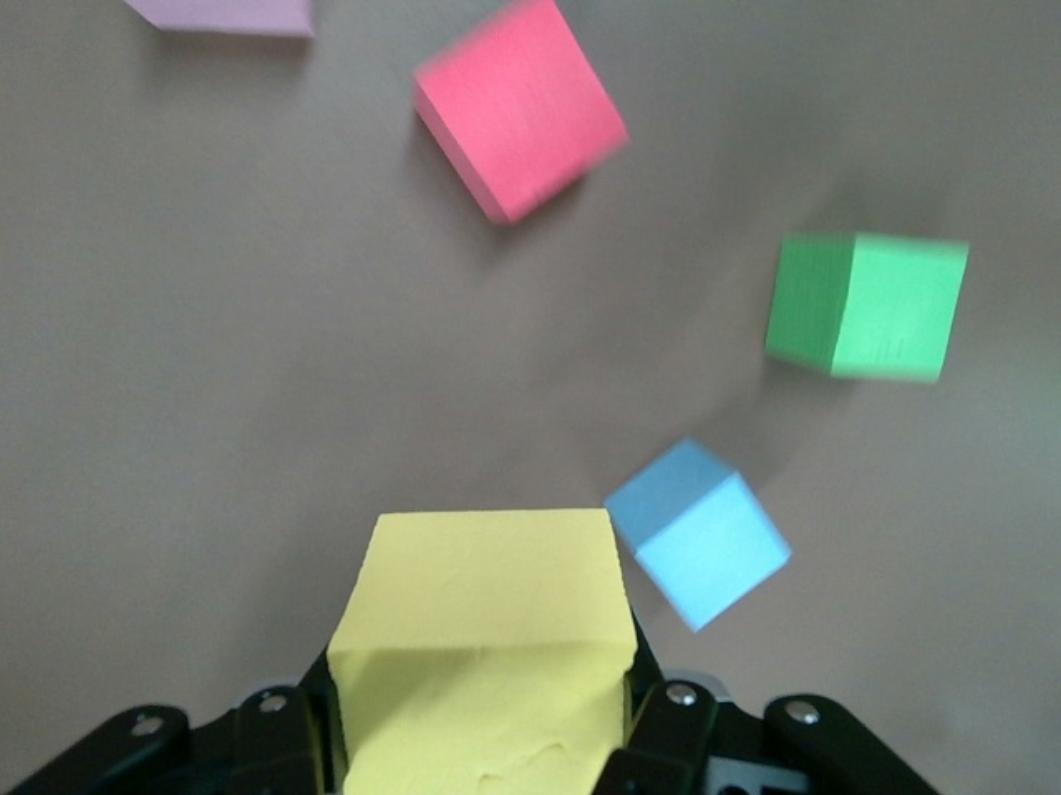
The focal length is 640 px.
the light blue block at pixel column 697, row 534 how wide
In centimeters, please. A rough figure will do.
About 6cm.
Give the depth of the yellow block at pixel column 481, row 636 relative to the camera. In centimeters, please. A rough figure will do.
It's roughly 12cm from the lens.
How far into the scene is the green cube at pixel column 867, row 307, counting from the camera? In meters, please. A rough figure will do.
The green cube at pixel column 867, row 307 sits about 0.29m away.
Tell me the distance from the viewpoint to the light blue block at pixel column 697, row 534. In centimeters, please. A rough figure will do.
The depth is 31cm.
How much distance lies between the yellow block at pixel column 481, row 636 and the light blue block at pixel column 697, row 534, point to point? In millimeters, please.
~207mm
